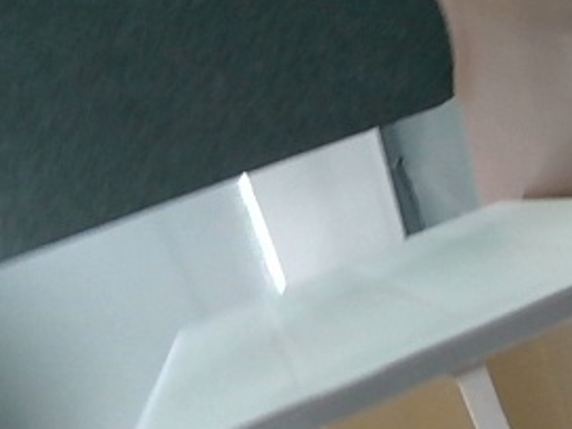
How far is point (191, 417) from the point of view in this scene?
0.316 metres

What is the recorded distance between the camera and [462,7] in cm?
63.5

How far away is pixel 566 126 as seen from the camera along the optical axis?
1.692 ft

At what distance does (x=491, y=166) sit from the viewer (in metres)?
0.692

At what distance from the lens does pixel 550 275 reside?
312mm

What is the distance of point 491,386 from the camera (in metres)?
0.287

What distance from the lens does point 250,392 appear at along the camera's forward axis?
0.322m

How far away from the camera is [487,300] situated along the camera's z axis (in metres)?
0.315
